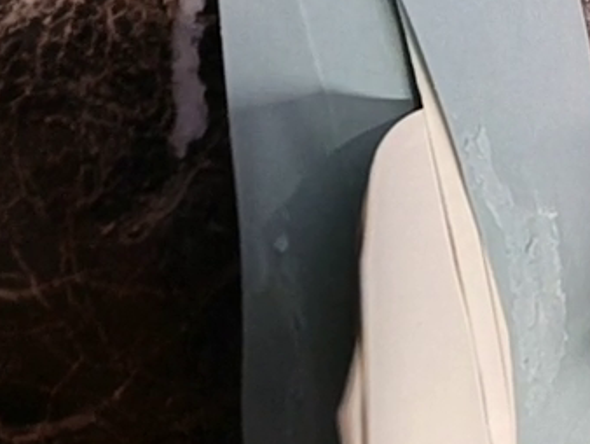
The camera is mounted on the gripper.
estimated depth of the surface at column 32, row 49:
6.9 centimeters
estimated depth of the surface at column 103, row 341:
7.8 centimeters
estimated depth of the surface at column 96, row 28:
7.5 centimeters
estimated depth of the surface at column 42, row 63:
7.1 centimeters
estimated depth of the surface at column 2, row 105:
6.8 centimeters
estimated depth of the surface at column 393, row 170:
10.8 centimeters
